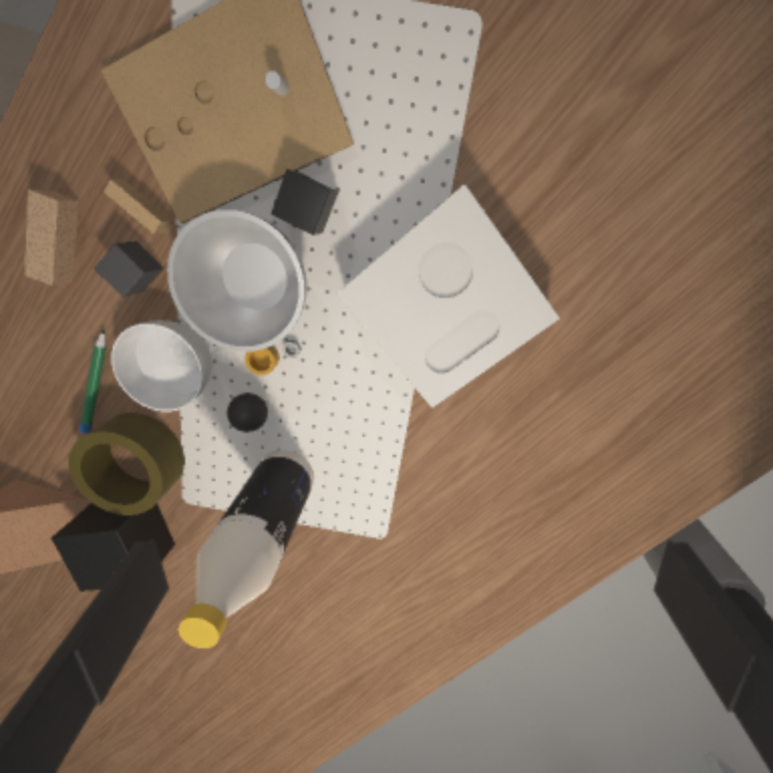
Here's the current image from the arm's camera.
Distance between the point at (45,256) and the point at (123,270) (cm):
8.0
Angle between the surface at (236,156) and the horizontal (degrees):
0
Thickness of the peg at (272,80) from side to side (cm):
1.2
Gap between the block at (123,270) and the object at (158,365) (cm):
2.7
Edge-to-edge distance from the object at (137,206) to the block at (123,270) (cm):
2.7
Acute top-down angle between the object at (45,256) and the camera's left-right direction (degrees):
71
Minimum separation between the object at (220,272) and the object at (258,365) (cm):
1.5
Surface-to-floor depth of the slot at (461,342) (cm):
0.4
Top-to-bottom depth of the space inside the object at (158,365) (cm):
3.0
